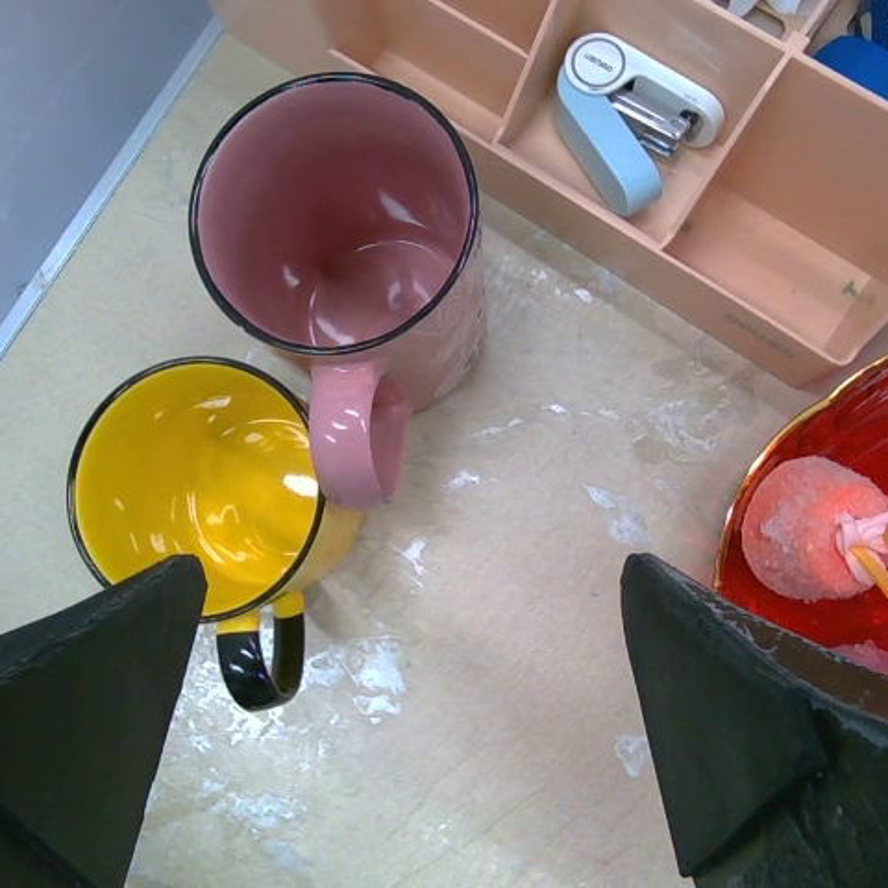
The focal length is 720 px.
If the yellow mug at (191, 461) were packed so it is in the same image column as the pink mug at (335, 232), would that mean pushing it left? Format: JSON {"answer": "no"}
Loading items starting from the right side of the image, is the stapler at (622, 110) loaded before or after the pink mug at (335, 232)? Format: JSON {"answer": "before"}
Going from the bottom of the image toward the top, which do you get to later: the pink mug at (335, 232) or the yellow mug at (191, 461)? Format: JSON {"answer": "the pink mug"}
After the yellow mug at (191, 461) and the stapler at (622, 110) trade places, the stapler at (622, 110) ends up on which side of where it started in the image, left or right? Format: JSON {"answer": "left"}
